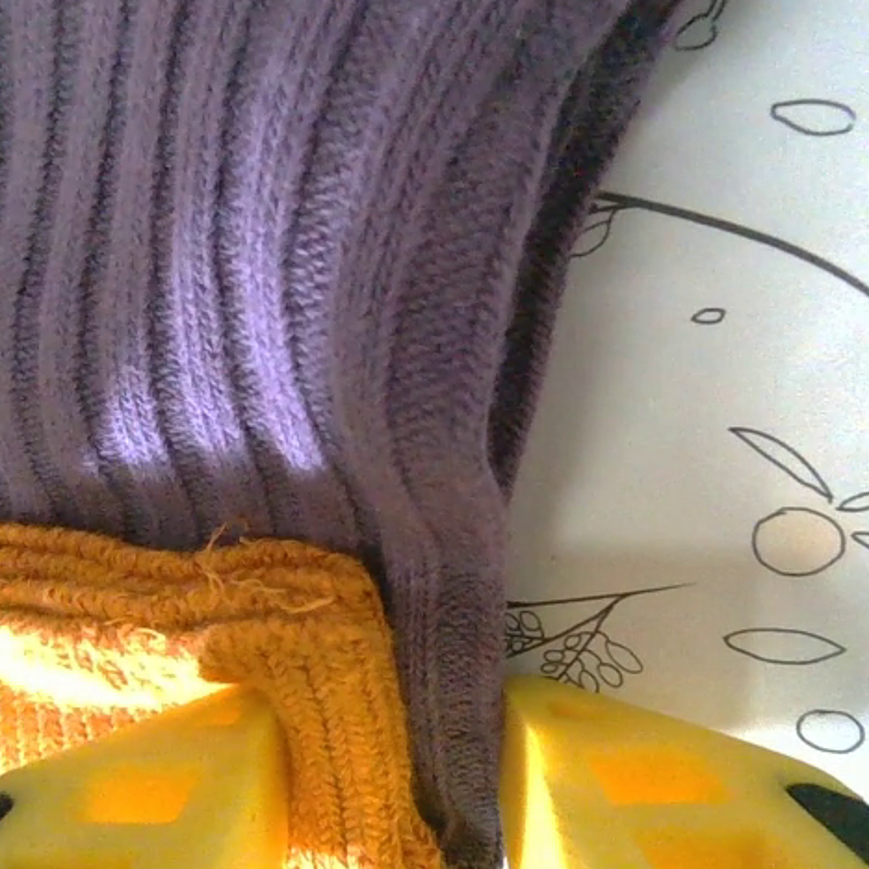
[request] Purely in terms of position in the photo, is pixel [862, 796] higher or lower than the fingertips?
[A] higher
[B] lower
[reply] [B]
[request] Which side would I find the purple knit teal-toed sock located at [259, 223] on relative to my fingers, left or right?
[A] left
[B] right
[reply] [A]
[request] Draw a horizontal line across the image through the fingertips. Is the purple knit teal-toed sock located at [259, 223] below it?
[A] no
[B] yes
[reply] [A]
